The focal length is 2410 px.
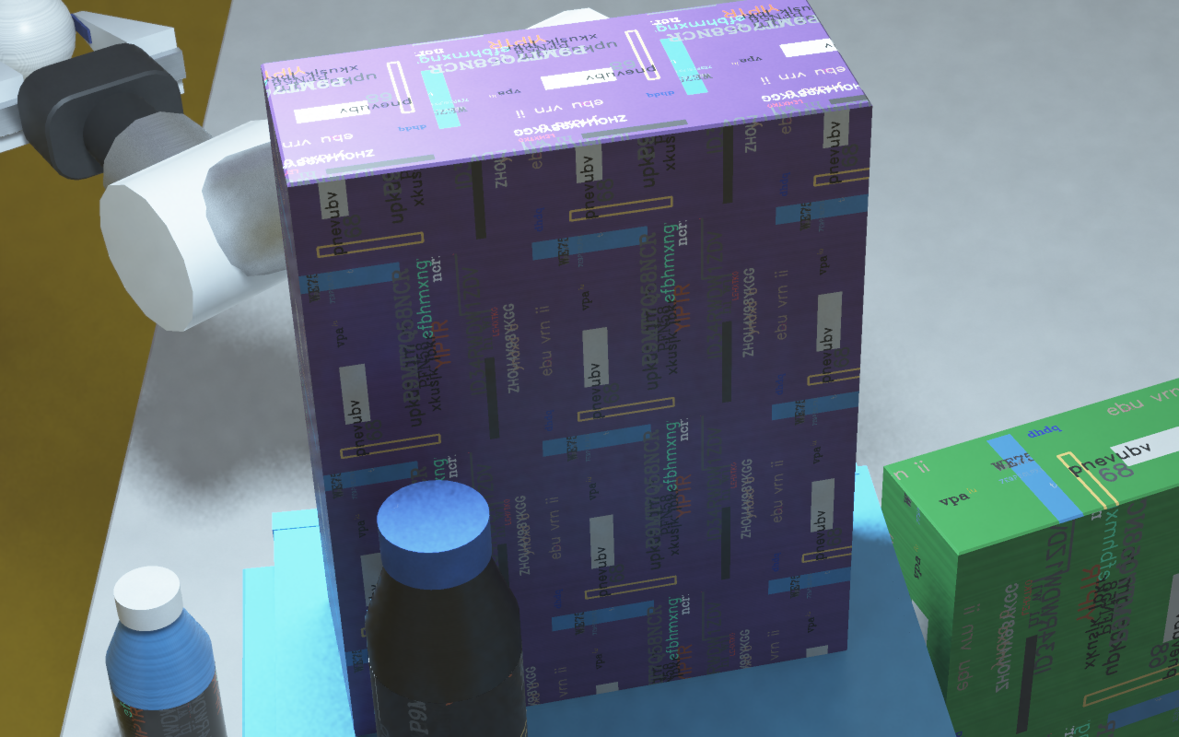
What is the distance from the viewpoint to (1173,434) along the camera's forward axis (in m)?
0.906

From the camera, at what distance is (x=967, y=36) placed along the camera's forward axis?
1.758 m

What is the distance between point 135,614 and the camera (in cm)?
108.9

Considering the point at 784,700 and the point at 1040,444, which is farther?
the point at 1040,444

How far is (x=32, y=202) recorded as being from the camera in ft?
8.993

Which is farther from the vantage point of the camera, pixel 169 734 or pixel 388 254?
pixel 169 734

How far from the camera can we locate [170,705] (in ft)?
3.645

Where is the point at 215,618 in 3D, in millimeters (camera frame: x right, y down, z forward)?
(-199, 133, 1277)

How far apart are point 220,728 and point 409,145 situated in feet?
1.878

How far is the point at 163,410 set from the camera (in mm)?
1425

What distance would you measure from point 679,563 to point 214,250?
456 mm

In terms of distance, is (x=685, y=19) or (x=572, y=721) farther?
(x=572, y=721)

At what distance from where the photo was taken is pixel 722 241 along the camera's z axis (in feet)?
2.177

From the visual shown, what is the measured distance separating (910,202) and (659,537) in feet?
2.938

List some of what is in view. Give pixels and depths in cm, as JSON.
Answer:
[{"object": "box", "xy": [590, 326], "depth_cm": 67.1}]

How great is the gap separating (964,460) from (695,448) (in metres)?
0.222

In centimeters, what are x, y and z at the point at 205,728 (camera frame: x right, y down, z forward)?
(-18.0, 16.9, 113.2)

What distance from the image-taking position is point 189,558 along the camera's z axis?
4.320 feet
